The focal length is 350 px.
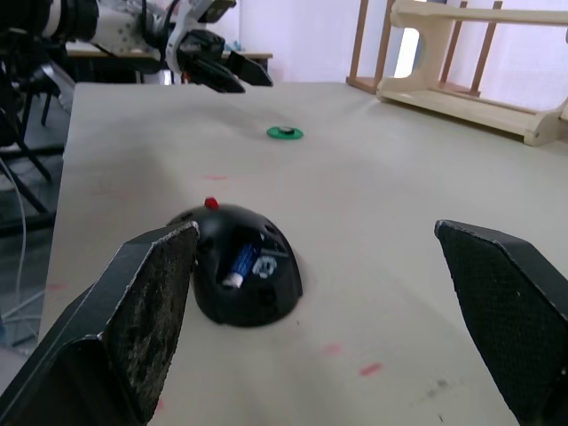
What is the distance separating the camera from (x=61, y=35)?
397 mm

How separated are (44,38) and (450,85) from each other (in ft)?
2.78

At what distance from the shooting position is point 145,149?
0.39m

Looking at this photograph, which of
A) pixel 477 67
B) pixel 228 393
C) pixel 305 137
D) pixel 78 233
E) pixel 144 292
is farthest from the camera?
pixel 477 67

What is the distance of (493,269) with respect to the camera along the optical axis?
0.247 ft

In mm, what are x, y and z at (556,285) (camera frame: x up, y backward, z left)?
(-14, -63, -51)

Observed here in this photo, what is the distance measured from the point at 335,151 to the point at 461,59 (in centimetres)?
67.2

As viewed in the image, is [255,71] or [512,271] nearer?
[512,271]

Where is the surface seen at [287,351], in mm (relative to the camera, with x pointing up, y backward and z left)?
(-69, -167, -3)

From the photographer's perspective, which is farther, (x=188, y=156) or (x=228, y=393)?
(x=188, y=156)

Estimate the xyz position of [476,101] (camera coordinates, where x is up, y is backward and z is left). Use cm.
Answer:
(21.3, -67.9, -38.8)

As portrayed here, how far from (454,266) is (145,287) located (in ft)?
0.25

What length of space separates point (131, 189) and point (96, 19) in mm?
248

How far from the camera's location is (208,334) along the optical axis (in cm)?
17.4

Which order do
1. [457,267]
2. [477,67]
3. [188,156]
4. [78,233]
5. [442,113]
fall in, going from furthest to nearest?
[477,67] > [442,113] > [188,156] > [78,233] > [457,267]

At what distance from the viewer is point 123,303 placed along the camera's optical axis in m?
0.06

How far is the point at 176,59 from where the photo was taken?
1.434 ft

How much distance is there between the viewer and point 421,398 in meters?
0.15

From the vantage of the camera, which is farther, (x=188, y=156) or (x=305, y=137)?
(x=305, y=137)

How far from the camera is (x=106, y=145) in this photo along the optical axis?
0.39 meters

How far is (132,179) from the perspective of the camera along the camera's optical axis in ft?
1.06
